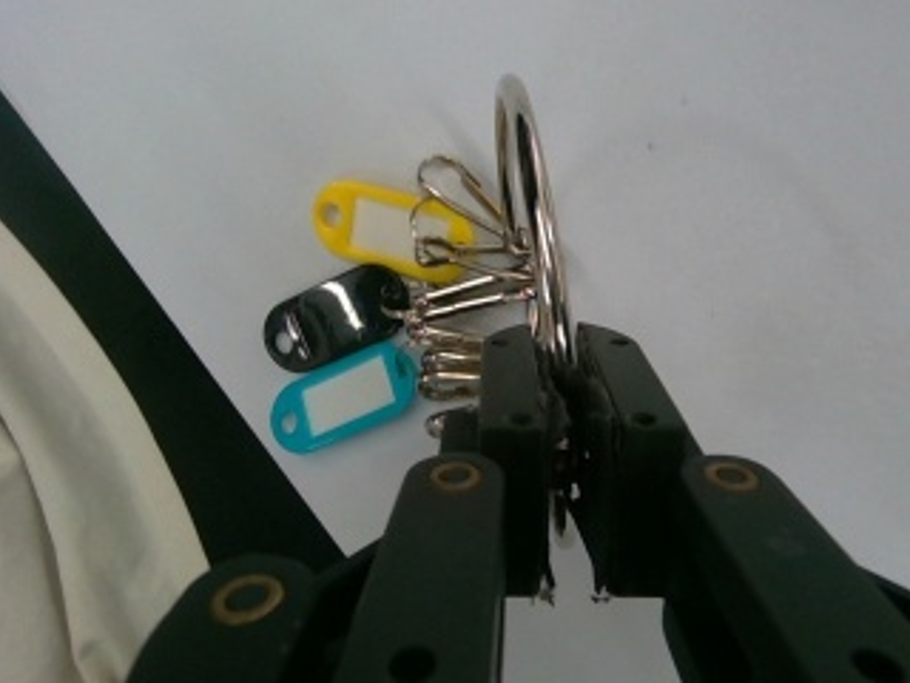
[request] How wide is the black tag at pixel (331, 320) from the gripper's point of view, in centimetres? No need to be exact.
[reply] 2 centimetres wide.
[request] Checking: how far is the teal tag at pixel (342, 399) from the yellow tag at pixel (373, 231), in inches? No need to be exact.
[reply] Close to 2 inches.
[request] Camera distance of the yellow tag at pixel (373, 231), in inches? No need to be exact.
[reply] 7 inches or so.
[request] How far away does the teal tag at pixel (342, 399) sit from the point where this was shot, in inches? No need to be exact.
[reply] Looks like 7 inches.
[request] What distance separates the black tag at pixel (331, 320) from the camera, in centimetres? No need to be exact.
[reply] 18 centimetres or so.
